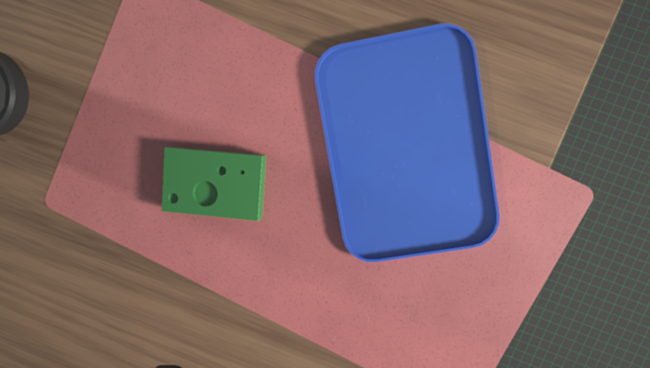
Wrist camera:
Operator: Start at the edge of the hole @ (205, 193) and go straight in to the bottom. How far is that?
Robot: 0.2 in
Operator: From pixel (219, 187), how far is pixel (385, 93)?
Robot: 7.2 in
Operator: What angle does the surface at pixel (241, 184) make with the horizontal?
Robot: 0 deg
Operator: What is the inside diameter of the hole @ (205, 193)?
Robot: 1.0 in
